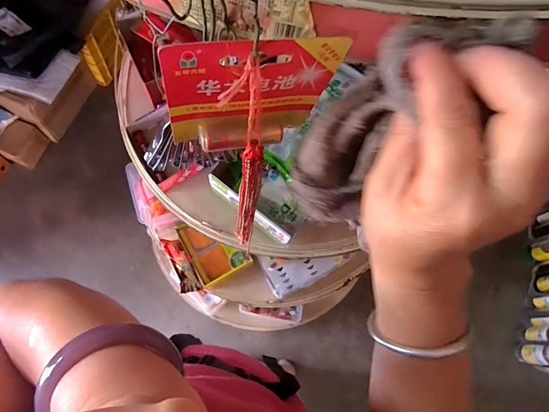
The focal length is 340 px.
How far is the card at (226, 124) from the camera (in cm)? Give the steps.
Endpoints: (158, 60), (350, 48)
Actual size ≈ 10.1 cm
Size in the image = sqrt((350 - 158)^2 + (60 - 48)^2) = 192 px
Distance = focal length * actual size / size in the image = 340 * 10.1 / 192 = 17.9 cm
